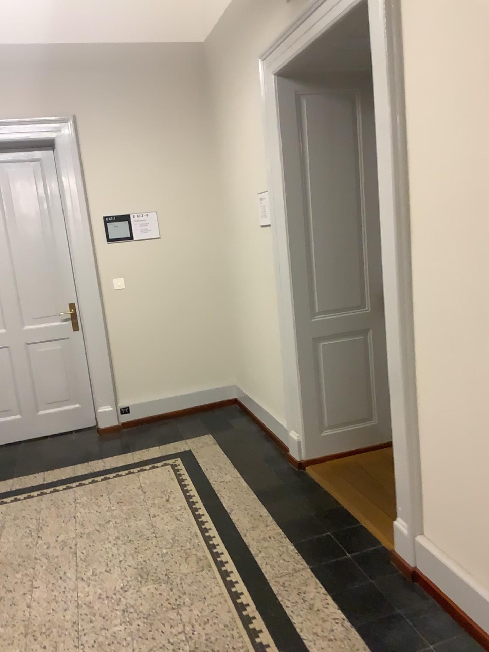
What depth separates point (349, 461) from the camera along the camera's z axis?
11.0 ft

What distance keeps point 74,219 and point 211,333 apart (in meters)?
1.47

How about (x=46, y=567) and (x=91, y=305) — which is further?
(x=91, y=305)

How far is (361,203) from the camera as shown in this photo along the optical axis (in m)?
3.29

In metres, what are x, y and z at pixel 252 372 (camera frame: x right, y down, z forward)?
(0.07, 0.41, 4.21)

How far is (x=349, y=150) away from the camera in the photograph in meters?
3.22

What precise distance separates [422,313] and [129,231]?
2.90m

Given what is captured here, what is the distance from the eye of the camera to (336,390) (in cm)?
340

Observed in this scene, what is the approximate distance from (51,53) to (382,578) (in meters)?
4.06

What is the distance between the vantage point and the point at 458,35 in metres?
1.66

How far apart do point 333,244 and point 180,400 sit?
2.09 metres

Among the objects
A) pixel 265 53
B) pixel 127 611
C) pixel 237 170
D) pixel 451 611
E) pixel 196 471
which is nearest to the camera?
pixel 451 611

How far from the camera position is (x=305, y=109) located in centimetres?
310

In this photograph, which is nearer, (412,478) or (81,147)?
(412,478)

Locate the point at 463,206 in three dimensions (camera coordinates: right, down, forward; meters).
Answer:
(0.70, -0.36, 1.73)

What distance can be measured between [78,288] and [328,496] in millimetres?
2603

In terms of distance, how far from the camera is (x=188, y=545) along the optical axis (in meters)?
2.68

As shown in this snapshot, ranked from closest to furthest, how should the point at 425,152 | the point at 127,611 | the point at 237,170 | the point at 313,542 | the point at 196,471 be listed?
1. the point at 425,152
2. the point at 127,611
3. the point at 313,542
4. the point at 196,471
5. the point at 237,170

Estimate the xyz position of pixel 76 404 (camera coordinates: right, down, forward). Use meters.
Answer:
(-1.40, 0.72, 4.55)

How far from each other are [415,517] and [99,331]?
9.57 ft

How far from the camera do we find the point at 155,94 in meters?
4.28

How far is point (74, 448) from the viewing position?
13.7ft

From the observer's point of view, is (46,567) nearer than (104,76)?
Yes
